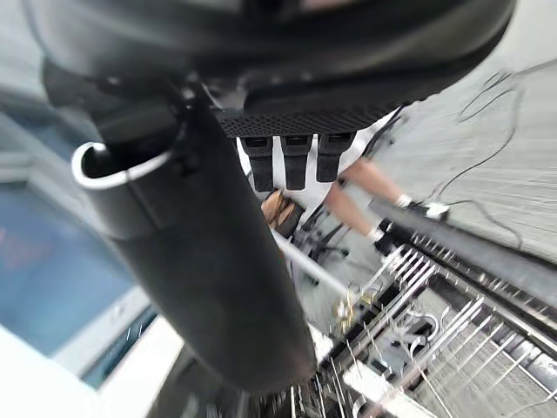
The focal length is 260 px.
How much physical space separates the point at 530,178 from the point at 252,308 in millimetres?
1331

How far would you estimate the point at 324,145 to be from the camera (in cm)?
13.3

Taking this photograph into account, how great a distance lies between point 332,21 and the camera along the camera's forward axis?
0.125 ft

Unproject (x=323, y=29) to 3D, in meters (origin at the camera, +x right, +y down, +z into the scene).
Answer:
(0.006, -0.027, 0.039)

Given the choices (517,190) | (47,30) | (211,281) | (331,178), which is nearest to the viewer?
(47,30)

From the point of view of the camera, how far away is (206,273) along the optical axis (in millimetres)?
57

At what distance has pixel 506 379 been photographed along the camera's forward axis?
0.32 meters

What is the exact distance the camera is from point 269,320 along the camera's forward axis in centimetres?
7.3

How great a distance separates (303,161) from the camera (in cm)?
16.0

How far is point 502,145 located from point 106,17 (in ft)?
5.41

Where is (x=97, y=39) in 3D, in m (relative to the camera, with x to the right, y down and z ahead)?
(-0.027, -0.025, 0.038)

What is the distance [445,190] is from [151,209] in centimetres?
162.9

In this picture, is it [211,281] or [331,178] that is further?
[331,178]

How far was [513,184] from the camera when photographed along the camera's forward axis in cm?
104.1

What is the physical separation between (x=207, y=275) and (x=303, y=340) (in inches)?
2.01

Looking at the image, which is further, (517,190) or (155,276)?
(517,190)

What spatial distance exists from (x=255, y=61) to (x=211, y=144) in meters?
0.02

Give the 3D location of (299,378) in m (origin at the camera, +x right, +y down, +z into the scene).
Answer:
(0.006, 0.059, 0.094)

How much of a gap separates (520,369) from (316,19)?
415 mm

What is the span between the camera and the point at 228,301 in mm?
63

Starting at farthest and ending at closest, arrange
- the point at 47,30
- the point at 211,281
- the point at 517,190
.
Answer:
the point at 517,190 → the point at 211,281 → the point at 47,30

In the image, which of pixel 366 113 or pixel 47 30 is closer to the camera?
pixel 47 30

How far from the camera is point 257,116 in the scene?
7.3cm
